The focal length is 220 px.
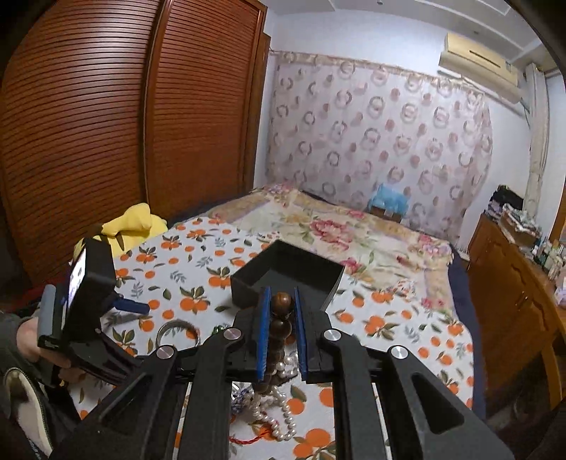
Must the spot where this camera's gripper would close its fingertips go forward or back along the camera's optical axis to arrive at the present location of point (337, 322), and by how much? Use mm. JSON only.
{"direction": "forward", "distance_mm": 177}

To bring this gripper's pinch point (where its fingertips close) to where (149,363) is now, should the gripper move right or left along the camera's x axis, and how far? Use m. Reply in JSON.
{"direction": "left", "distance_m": 0.047}

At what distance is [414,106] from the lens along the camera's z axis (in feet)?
4.699

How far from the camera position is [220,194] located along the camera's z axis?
1.335 m

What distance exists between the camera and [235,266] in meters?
0.397

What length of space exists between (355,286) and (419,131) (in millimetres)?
1914

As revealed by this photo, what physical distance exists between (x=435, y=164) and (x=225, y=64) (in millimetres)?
1865

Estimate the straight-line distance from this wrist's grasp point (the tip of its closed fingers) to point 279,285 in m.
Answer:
0.239

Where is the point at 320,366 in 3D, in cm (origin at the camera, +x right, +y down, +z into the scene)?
(1.4, 4.5, 6.7)

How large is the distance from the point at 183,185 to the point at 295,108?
5.127ft

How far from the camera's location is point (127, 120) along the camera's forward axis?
0.637 metres

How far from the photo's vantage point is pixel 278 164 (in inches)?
91.75

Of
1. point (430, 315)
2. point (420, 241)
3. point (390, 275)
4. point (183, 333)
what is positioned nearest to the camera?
point (183, 333)

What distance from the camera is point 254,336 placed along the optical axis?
8.1 cm

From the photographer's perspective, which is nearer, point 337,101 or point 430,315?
point 430,315

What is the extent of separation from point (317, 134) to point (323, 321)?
7.263ft

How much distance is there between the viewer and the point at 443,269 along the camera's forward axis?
961 mm

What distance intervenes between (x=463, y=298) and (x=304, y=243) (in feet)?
2.860

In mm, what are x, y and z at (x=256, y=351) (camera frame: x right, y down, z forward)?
(-9, 42, 73)

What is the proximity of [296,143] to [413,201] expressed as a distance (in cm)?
131.6

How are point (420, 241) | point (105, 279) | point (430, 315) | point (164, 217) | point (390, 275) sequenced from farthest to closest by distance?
point (420, 241)
point (164, 217)
point (390, 275)
point (430, 315)
point (105, 279)

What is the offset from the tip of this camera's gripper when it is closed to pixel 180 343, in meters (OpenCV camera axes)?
(-0.137, 0.103, 0.116)

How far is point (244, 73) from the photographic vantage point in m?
1.051

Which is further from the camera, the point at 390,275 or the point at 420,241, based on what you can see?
the point at 420,241

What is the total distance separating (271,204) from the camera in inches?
53.22

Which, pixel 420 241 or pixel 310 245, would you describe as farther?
pixel 420 241

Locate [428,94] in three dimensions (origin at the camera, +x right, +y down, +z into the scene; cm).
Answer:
(133.0, -130.7, 130.2)
